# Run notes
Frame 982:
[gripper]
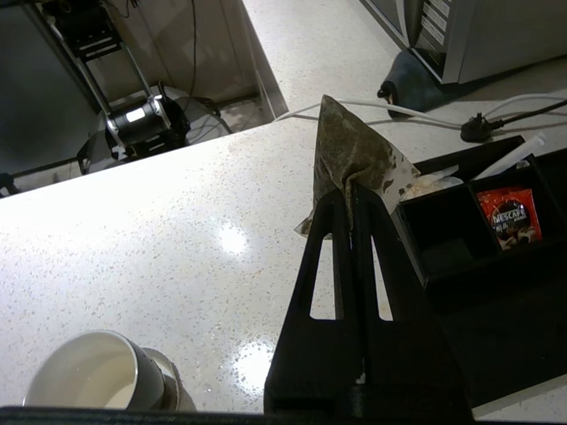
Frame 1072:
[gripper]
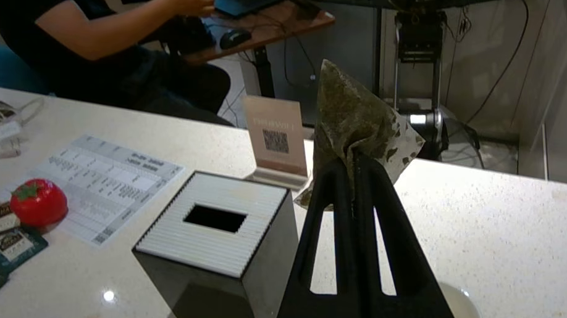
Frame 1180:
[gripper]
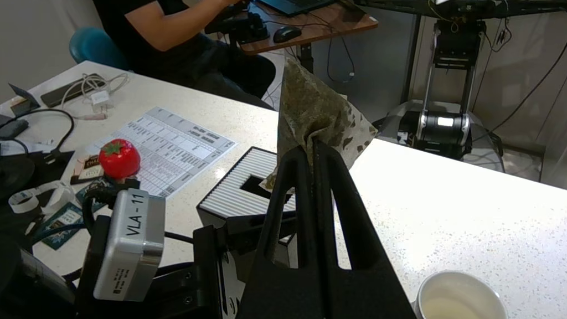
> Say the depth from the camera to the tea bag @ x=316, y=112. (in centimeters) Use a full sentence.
The tea bag @ x=316, y=112 appears at a camera distance of 12 cm.
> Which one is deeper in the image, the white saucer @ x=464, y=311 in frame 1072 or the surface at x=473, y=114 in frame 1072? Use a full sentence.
Of the surface at x=473, y=114 in frame 1072 and the white saucer @ x=464, y=311 in frame 1072, the more remote from the camera is the surface at x=473, y=114 in frame 1072.
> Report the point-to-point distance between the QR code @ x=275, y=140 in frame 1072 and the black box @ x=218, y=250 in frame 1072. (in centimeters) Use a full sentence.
The distance from the QR code @ x=275, y=140 in frame 1072 to the black box @ x=218, y=250 in frame 1072 is 28 cm.
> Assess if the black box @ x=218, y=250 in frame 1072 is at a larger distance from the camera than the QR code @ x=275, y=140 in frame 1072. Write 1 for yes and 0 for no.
0
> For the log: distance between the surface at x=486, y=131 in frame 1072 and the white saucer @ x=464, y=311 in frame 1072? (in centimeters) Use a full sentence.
Between the surface at x=486, y=131 in frame 1072 and the white saucer @ x=464, y=311 in frame 1072, the distance is 154 cm.
